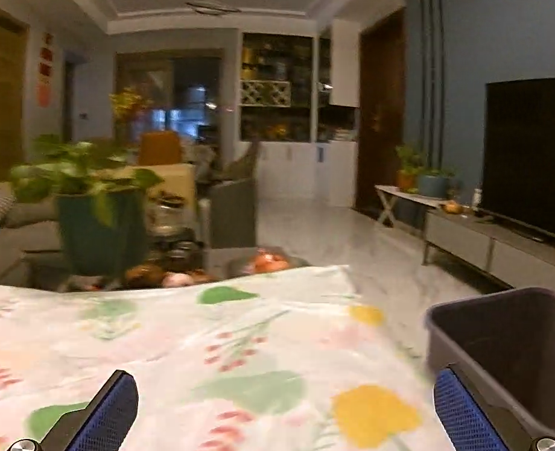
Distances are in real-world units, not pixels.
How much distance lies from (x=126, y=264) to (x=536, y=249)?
1705mm

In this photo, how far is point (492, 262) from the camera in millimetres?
1660

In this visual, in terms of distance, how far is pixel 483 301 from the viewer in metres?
0.383

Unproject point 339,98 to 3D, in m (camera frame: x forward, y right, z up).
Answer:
(4.363, 0.759, 1.593)

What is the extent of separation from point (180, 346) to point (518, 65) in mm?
2393

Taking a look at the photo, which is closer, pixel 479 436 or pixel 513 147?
pixel 479 436

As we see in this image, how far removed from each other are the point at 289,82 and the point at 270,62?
1.274 ft

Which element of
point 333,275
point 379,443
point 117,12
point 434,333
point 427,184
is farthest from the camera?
point 117,12

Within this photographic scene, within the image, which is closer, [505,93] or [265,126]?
[505,93]

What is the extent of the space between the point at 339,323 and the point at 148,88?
16.446 feet

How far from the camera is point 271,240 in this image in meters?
2.942

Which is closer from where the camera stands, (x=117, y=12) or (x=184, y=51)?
(x=117, y=12)

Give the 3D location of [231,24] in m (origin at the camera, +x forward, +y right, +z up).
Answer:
(4.443, -0.617, 2.742)

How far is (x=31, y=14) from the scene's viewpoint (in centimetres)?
259.7

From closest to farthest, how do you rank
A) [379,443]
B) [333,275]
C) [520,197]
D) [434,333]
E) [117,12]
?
[379,443]
[434,333]
[333,275]
[520,197]
[117,12]

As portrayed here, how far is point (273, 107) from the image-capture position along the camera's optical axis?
4.856 metres

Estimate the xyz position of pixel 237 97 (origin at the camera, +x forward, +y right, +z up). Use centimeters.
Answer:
(476.5, -53.2, 173.2)

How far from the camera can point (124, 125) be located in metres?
4.243

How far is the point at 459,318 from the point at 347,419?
0.673 ft

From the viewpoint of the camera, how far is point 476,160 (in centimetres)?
230.8

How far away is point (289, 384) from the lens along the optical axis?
0.290 m

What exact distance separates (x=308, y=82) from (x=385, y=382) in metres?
5.004

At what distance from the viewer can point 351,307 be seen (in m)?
0.433
